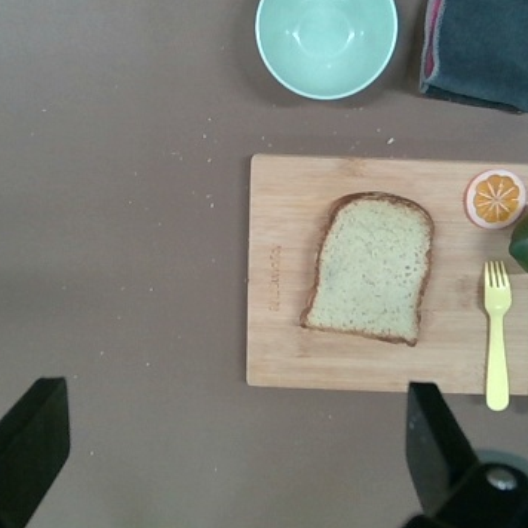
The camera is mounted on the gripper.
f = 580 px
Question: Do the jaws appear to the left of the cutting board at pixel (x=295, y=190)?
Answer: Yes.

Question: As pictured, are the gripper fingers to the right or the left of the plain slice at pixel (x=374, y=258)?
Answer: Left.

